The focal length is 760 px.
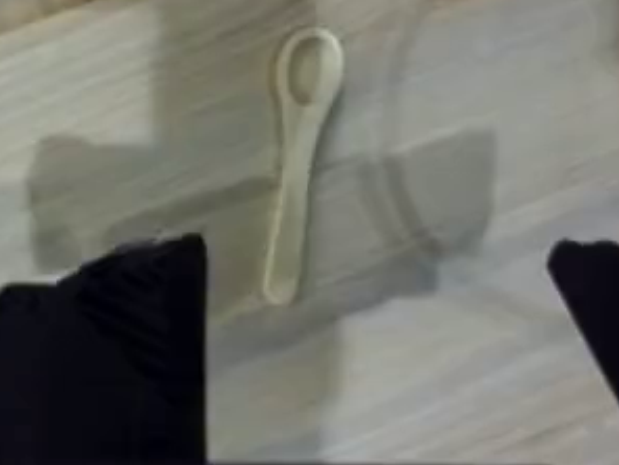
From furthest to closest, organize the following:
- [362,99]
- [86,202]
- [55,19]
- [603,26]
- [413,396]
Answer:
[413,396] → [603,26] → [362,99] → [86,202] → [55,19]

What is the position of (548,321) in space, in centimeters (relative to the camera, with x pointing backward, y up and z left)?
(-35.9, -3.9, -10.5)

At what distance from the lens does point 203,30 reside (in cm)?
28.1

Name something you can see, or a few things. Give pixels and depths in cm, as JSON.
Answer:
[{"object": "wooden spoon", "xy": [297, 160], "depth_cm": 30.4}]

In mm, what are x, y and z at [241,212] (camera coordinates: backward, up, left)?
(-305, 8, 28)

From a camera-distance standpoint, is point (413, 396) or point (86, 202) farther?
point (413, 396)

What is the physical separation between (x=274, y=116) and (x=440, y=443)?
17.0 centimetres

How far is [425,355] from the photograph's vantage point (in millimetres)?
346

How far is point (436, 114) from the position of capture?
1.039 ft

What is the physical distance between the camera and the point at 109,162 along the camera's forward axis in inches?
11.20

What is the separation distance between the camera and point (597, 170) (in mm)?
345

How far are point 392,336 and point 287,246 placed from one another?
6.5 centimetres

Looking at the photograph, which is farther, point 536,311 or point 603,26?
point 536,311

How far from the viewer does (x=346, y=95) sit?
11.96 inches

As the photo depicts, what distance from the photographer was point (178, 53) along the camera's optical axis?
28.1 cm

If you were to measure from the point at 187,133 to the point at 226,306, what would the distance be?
0.074 metres

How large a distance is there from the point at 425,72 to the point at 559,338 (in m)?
0.139

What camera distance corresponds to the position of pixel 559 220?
346 millimetres
